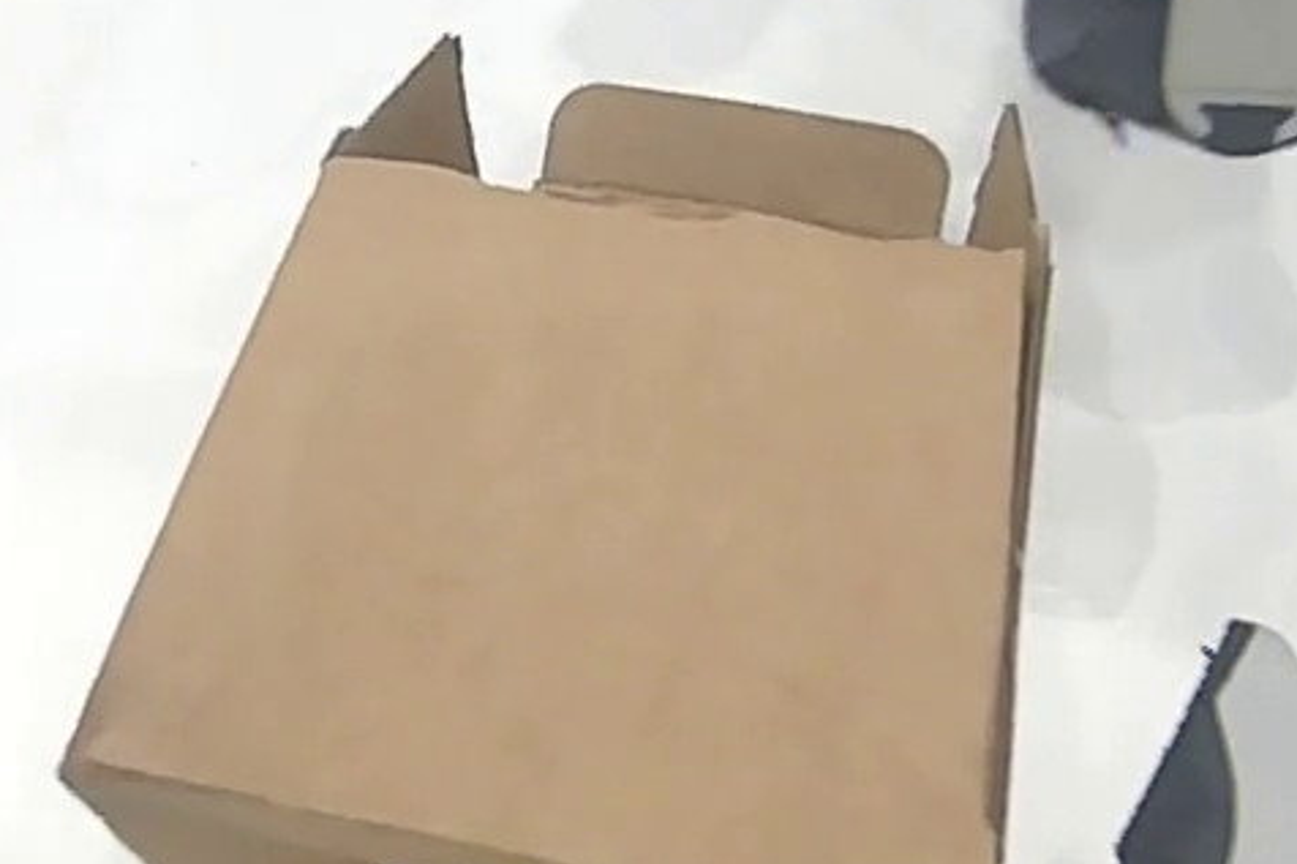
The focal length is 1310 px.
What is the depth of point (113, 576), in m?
0.22
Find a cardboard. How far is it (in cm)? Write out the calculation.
Pixel: (559, 682)
Edges: (168, 523), (1011, 630)
Apparent size = sqrt((1011 - 168)**2 + (630 - 523)**2) = 850 px
Actual size ~ 8.0 cm
Depth = focal length * actual size / apparent size = 1310 * 8.0 / 850 = 12.3 cm
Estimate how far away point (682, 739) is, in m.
0.11
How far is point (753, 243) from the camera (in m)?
0.14
